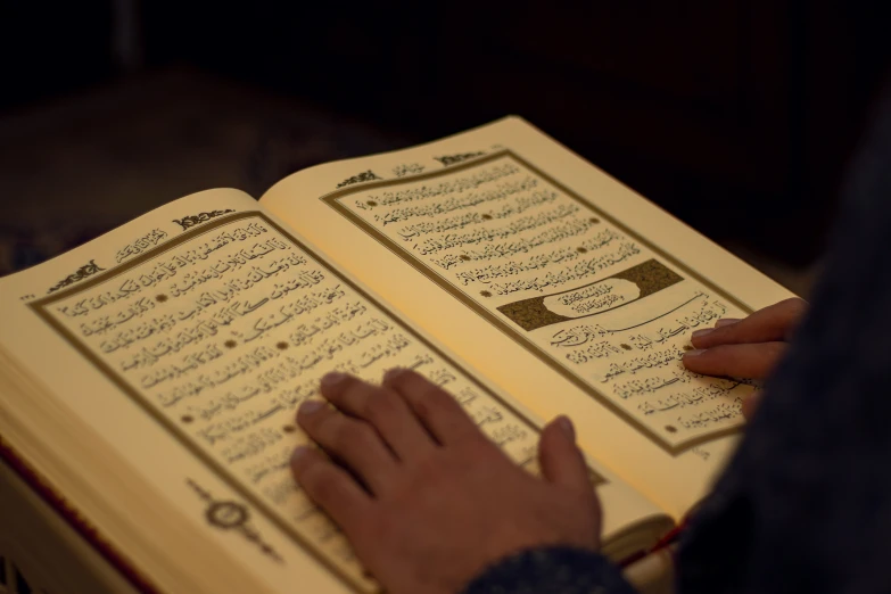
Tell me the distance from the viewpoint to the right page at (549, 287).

28.1 inches

